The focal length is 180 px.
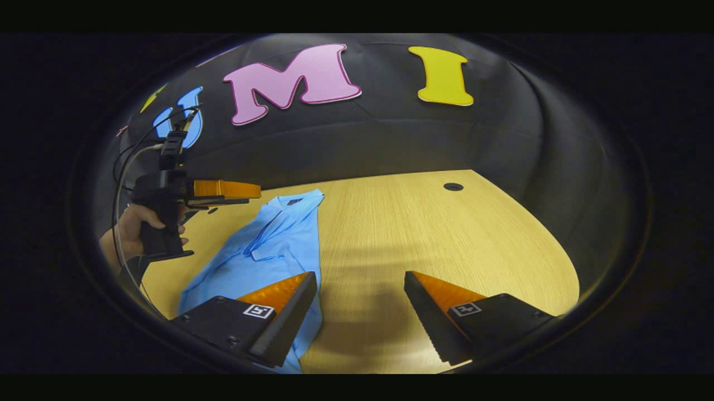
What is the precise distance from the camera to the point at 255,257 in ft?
1.045

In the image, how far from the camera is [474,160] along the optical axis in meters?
0.564

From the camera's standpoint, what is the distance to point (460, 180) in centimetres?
53.2

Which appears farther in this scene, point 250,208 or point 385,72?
point 250,208

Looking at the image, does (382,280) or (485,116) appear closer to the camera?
(382,280)

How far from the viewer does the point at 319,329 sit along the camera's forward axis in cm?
18.3

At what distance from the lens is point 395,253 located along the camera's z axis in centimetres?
31.1

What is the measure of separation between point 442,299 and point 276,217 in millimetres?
462

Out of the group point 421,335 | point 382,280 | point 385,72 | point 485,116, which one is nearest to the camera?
point 421,335

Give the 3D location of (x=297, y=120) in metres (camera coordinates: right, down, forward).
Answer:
(-0.173, -0.271, 0.432)

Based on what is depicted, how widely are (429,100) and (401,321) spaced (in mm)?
582

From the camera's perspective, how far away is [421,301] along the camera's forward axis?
0.103 meters

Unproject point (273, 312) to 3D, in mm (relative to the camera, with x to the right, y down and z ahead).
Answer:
(-45, 65, 71)

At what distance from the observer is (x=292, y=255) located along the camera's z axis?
0.324 meters

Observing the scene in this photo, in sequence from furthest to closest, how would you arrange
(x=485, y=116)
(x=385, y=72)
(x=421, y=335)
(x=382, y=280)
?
(x=485, y=116)
(x=385, y=72)
(x=382, y=280)
(x=421, y=335)

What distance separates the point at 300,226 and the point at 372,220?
178 millimetres

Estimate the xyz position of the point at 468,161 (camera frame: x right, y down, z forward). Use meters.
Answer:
(0.422, -0.188, 0.572)

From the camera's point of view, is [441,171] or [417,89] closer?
[417,89]

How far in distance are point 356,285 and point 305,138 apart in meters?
0.460

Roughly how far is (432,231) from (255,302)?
0.347 meters

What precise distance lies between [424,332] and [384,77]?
1.968 ft

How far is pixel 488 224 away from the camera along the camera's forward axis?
0.329 meters

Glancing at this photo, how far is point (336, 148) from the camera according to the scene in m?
0.520
